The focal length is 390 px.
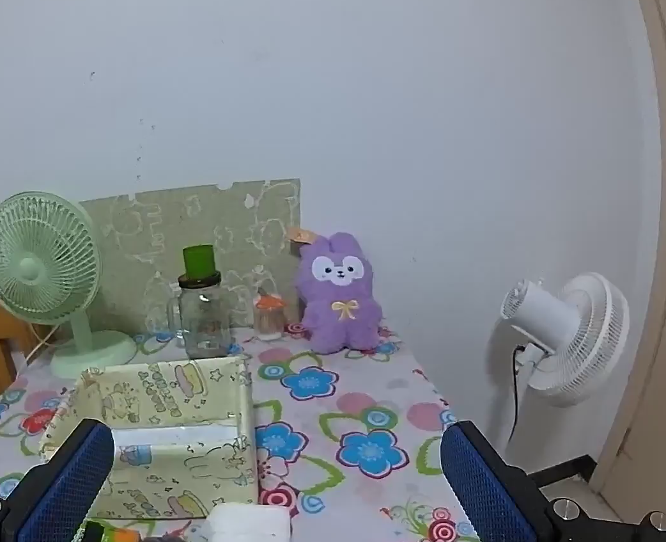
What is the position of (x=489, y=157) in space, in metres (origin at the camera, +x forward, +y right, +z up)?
(0.779, 0.340, 0.246)

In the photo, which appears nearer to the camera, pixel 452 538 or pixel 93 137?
pixel 452 538

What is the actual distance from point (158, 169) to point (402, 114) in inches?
18.75

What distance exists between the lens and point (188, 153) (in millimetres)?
670

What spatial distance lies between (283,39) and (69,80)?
0.423 meters

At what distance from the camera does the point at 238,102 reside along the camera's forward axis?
0.664 meters

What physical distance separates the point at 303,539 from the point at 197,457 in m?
0.122

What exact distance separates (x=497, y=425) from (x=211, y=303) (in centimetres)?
83.3

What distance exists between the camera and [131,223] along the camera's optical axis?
2.228 feet

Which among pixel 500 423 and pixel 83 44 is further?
pixel 500 423

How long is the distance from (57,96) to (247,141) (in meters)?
0.405

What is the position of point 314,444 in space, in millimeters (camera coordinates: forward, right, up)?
(420, -17, -197)

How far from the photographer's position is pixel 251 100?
2.190 feet

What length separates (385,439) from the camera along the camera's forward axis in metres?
0.428

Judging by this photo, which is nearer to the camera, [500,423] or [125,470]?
[125,470]

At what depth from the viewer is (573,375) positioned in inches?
24.65

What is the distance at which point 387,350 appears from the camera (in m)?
0.653

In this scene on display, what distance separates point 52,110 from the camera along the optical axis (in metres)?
0.585

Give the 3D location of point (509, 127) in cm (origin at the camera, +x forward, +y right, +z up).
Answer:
(77.0, 39.7, 32.1)

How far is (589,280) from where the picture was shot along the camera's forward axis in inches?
27.87

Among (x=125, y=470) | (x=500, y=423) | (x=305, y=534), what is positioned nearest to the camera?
(x=125, y=470)

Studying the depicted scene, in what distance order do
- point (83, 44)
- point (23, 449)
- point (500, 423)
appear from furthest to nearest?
point (500, 423)
point (83, 44)
point (23, 449)

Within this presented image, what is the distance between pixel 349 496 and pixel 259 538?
0.357ft
